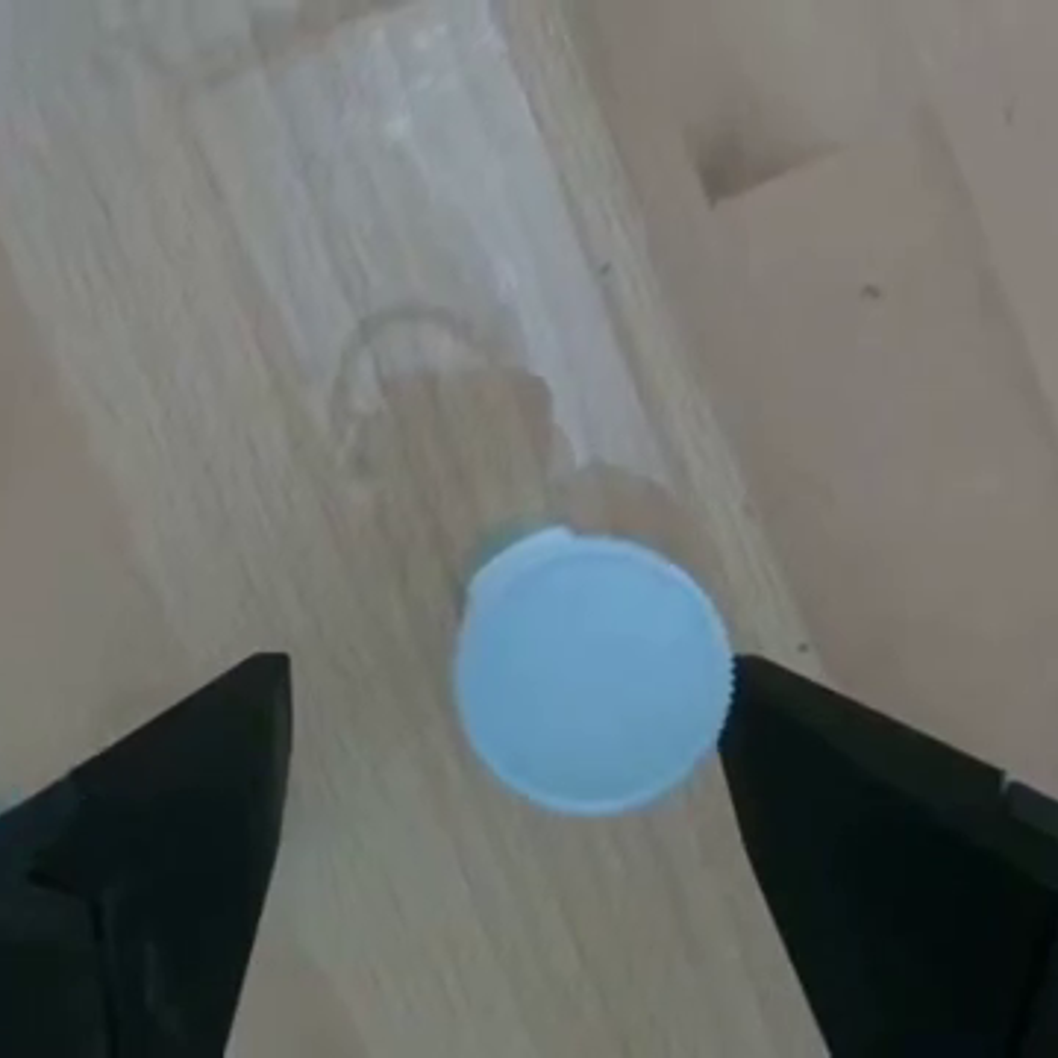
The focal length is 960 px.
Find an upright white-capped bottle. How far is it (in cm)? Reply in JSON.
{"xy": [592, 665], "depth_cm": 8.8}
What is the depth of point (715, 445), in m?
0.152
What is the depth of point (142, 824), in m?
0.066
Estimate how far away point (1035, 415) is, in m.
0.193
